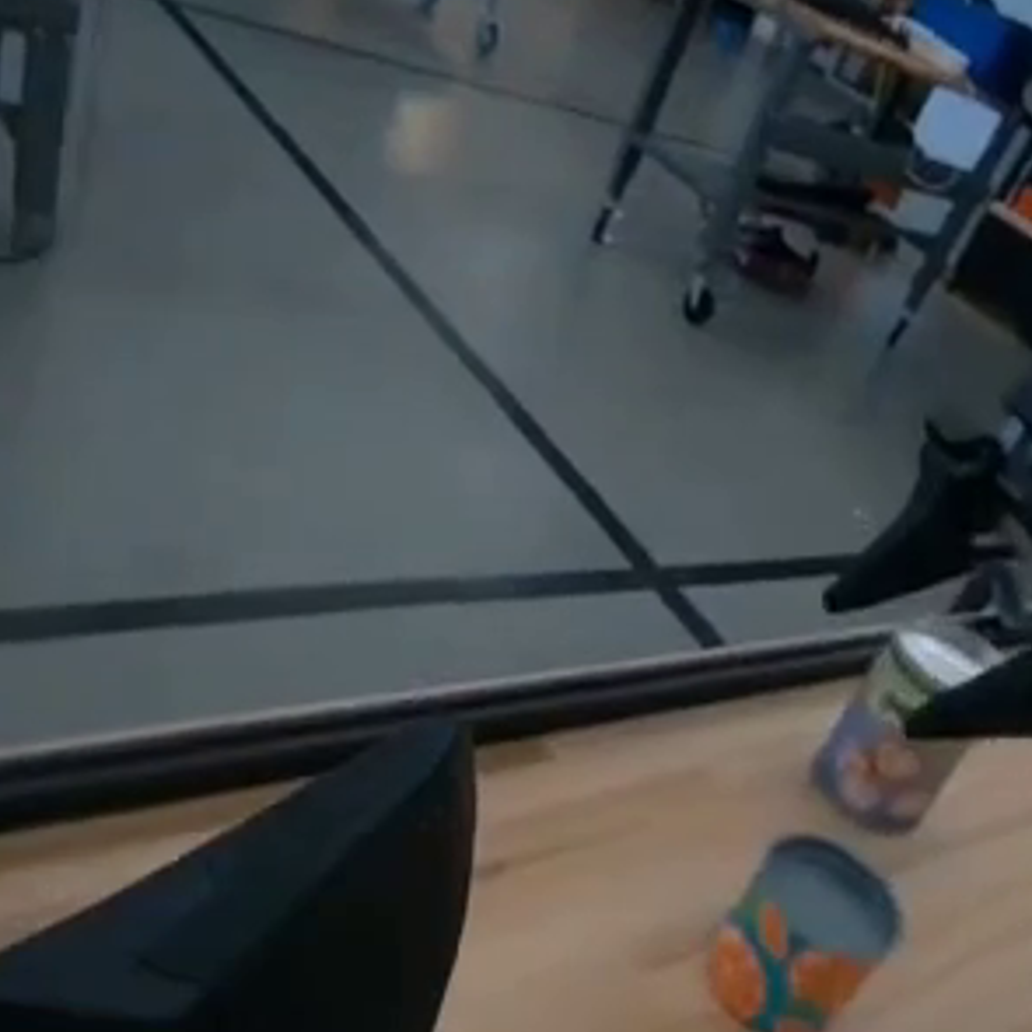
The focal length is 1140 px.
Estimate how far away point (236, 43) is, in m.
4.341
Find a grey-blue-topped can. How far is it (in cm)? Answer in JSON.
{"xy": [809, 946], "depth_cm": 44.3}
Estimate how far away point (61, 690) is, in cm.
155.6
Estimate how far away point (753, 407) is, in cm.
349.7
